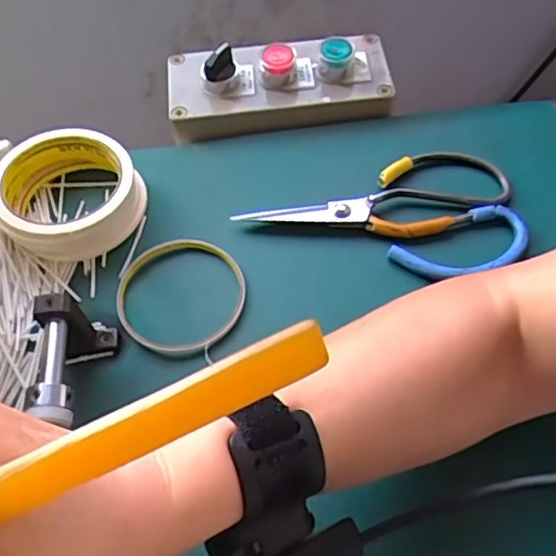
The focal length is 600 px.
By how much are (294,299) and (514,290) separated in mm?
151

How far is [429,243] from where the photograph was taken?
402mm

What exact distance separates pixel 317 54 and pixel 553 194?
226 millimetres

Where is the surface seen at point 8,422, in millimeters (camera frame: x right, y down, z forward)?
(-76, 41, 171)

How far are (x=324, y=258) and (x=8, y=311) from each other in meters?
0.209

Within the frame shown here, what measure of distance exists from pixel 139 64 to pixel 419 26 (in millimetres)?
559

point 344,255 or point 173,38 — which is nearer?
point 344,255

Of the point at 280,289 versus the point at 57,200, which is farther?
the point at 57,200

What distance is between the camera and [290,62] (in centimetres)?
45.6

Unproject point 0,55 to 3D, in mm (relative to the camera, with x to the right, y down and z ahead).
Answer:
(-585, -469, 1277)

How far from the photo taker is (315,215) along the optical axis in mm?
410

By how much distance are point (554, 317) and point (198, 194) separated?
0.895ft

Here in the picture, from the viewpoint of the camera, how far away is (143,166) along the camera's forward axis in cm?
44.8

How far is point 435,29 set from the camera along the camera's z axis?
95.1cm

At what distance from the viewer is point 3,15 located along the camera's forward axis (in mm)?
1173

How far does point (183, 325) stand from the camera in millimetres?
376

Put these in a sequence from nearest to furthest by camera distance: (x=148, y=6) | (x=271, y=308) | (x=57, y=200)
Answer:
(x=271, y=308) → (x=57, y=200) → (x=148, y=6)

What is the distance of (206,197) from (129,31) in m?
0.788

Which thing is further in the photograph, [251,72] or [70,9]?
[70,9]

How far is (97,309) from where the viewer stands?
0.388 m

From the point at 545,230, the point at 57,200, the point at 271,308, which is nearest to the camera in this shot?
the point at 271,308

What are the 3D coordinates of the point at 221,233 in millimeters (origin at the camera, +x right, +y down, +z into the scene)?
(-40, -32, 428)

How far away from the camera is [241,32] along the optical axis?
3.569 feet
